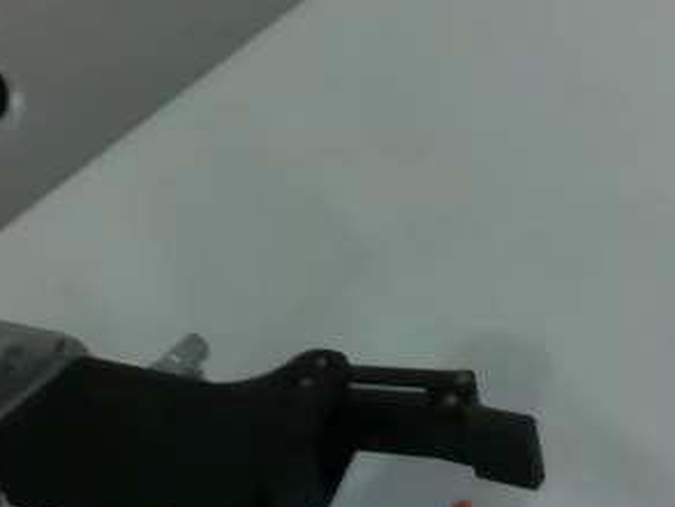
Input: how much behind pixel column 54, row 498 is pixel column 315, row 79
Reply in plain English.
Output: About 16.9 inches further away.
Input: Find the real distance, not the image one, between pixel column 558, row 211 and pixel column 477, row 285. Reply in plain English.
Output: Around 1.9 inches.
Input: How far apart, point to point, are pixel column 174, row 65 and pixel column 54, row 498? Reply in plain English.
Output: It's about 35.5 inches.
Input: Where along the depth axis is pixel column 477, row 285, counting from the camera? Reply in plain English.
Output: It's roughly 23.0 inches from the lens.
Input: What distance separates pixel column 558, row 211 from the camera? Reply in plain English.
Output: Its depth is about 23.3 inches.
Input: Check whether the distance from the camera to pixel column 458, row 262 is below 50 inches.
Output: yes
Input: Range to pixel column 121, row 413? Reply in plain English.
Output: That's 13.8 inches.
